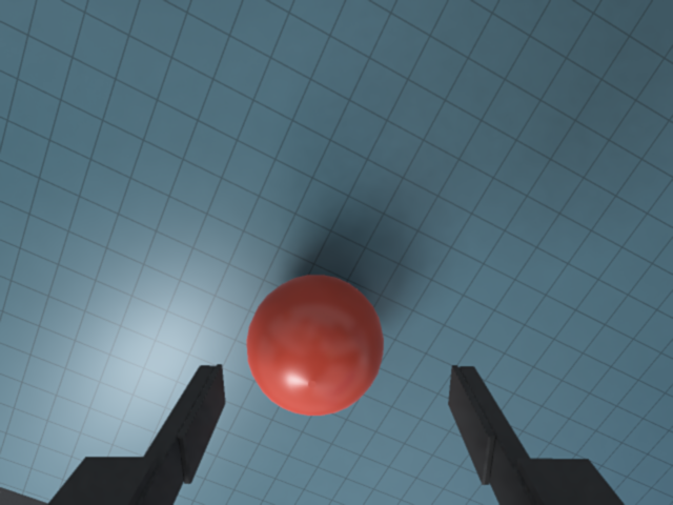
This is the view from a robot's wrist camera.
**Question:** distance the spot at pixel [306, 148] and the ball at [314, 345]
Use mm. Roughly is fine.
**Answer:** 84mm.

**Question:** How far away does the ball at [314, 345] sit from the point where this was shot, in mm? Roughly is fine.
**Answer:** 133mm.

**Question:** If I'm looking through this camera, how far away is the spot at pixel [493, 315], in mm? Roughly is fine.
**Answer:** 189mm.

